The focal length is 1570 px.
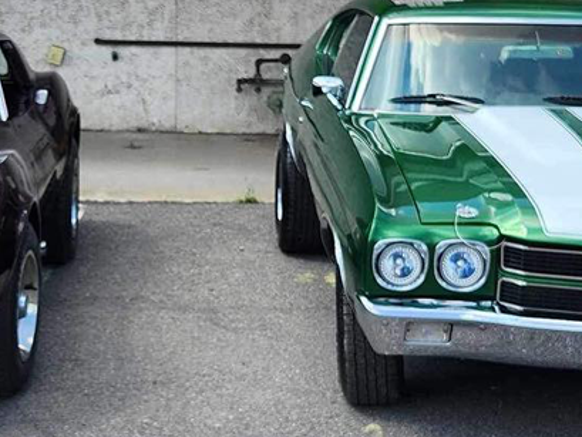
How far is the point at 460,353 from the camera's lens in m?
5.16

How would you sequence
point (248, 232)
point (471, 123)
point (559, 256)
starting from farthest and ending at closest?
point (248, 232)
point (471, 123)
point (559, 256)

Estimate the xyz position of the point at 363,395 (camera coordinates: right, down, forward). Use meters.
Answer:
(0.26, 0.64, 5.71)

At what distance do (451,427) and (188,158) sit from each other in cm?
644

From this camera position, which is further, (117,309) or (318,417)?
(117,309)

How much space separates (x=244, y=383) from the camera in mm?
6170

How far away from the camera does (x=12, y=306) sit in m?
5.60

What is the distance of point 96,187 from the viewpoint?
1039 cm

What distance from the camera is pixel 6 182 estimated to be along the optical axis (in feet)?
19.0

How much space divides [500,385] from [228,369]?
1.09m

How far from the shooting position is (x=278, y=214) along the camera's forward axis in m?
8.67

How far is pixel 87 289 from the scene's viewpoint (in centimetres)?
767

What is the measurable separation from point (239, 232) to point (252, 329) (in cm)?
216

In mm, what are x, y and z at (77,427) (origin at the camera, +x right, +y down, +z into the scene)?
(-754, 739, 5512)

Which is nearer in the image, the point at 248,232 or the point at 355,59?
the point at 355,59

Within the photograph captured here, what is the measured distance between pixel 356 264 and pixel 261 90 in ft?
25.9

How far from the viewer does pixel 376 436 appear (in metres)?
5.51

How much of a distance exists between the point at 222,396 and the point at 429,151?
1.22 metres

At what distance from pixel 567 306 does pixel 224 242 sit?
13.0 ft

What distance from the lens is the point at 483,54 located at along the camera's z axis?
263 inches

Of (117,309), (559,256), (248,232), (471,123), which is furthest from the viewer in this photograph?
(248,232)

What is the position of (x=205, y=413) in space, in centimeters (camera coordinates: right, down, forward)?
(-31, 72, 576)

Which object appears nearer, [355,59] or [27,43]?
[355,59]
